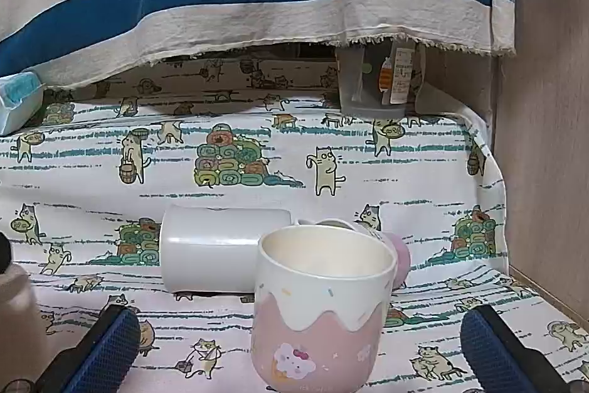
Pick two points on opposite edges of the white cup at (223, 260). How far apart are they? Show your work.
Actual size ≈ 7.3 cm
Endpoints: (222, 292), (226, 208)
Apparent size = √((226 − 222)² + (292 − 208)²) = 84 px
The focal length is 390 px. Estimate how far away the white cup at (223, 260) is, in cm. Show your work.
Distance from the camera = focal length × actual size / apparent size = 390 × 7.3 / 84 = 33.9 cm
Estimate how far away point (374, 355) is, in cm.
21.7
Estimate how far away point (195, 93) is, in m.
0.48
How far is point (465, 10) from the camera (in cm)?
32.3
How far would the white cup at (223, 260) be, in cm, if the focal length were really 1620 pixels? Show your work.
Distance from the camera = focal length × actual size / apparent size = 1620 × 7.3 / 84 = 140.8 cm
